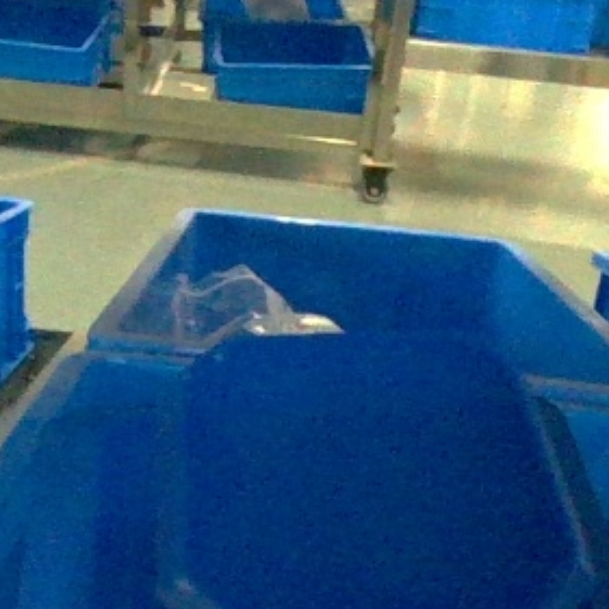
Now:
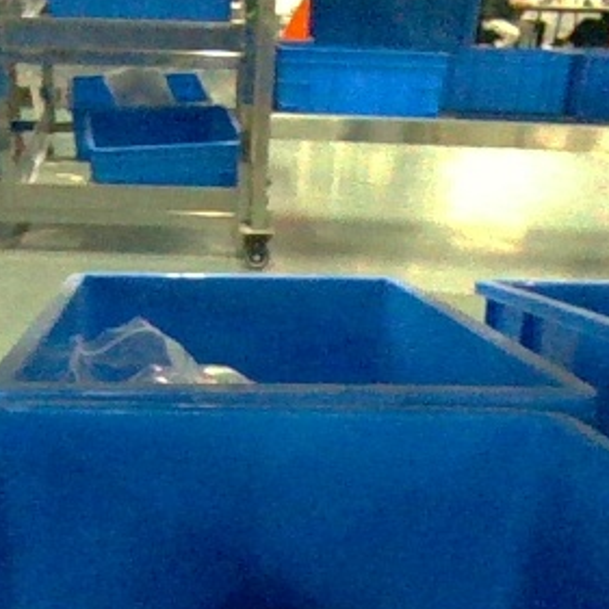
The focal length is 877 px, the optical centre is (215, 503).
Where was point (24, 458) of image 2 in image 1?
[120, 408]
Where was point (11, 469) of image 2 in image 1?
[107, 416]
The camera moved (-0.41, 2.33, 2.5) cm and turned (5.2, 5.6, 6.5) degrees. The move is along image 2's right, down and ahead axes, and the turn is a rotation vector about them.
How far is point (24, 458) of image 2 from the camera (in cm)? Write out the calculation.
Same point in image 1: (120, 408)
Lens distortion: small
Without the rotation = (120, 408) rotated by (-5.2, -5.6, -6.5) degrees = (27, 503)
Parallax in y = 503 − 458 = 45 px
Pixels from centre = 503 − 503 = 0 px
Depth = (focal length × move down − pixels from centre × move ahead) / parallax = (877 × 2.33 − 0 × 2.5) / 45 = (2043.41 − 0) / 45 = 2043.41 / 45 = 45.4 cm
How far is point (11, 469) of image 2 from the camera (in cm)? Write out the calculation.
Same point in image 1: (107, 416)
Lens distortion: small
Without the rotation = (107, 416) rotated by (-5.2, -5.6, -6.5) degrees = (15, 513)
Parallax in y = 513 − 469 = 44 px
Pixels from centre = 513 − 503 = 10 px
Depth = (focal length × move down − pixels from centre × move ahead) / parallax = (877 × 2.33 − 10 × 2.5) / 44 = (2043.41 − 25) / 44 = 2018.41 / 44 = 45.9 cm
